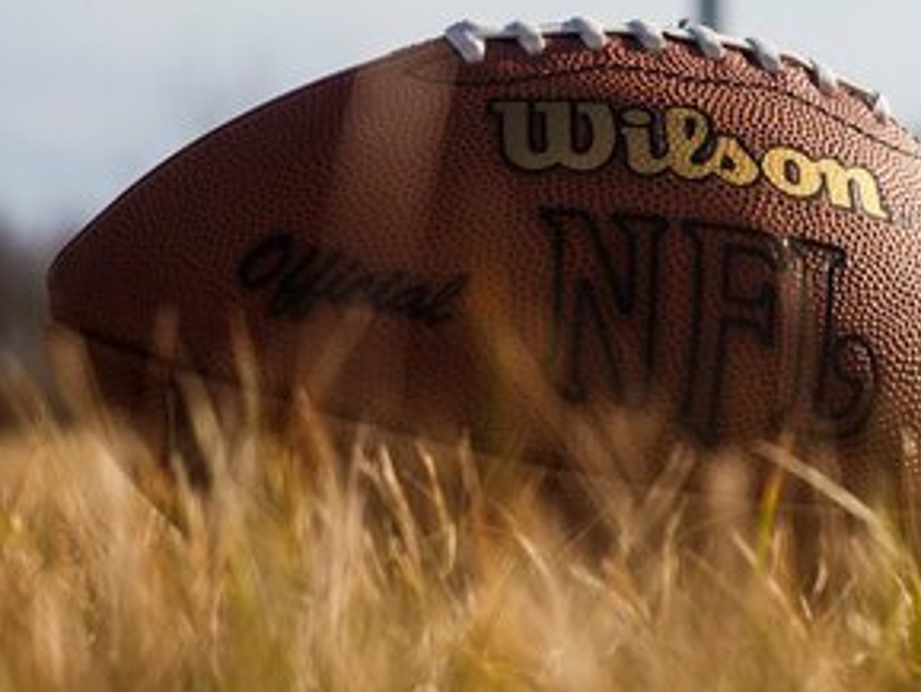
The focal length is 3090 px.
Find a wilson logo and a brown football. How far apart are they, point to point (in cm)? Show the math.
Wilson logo: pixel (674, 151), depth ~ 76.4 cm
Brown football: pixel (607, 269), depth ~ 74.3 cm
Difference across the image ~ 3.2 cm
Depth difference = 76.4 - 74.3 = 2.1 cm
Total distance = sqrt(difference across the image**2 + depth difference**2) = sqrt(3.2**2 + 2.1**2) = 3.8 cm
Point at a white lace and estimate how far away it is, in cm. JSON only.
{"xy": [651, 39], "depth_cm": 79.3}
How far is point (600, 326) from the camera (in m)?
0.74
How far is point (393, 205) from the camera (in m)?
0.75
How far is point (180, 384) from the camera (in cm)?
74.9
